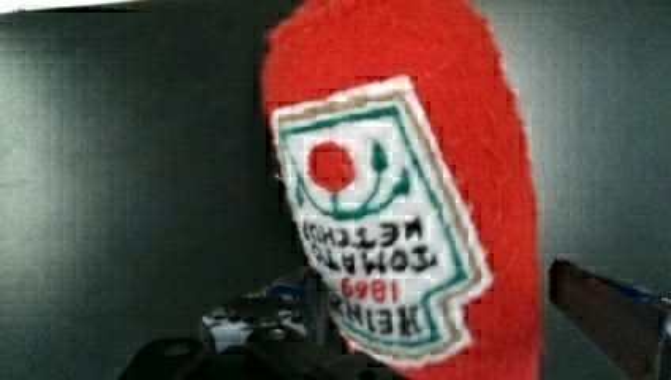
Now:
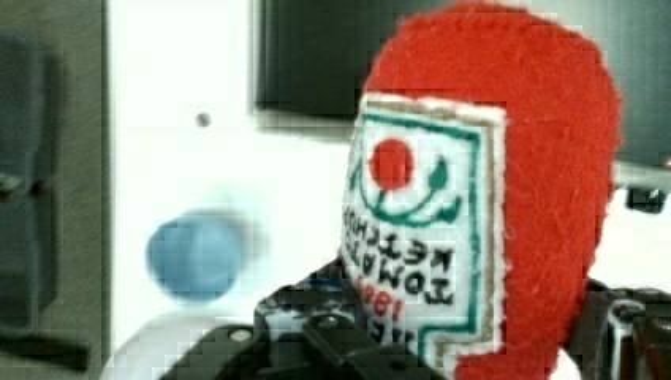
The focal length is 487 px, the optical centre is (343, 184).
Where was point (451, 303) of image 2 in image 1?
moved
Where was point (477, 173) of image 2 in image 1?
moved
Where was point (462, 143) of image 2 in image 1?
moved
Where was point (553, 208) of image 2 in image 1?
moved
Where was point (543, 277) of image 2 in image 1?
moved
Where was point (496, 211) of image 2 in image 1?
moved
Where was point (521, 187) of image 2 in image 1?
moved
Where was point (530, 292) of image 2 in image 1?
moved
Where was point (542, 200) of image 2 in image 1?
moved
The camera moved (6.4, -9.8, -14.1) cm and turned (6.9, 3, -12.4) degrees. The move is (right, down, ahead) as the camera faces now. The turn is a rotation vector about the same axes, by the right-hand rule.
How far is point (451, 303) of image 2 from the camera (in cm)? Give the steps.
Match in image 1: it moved, so can't triangulate
Depth ≈ 11.8 cm
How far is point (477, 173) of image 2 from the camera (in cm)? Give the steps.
Match in image 1: it moved, so can't triangulate
Depth ≈ 11.2 cm
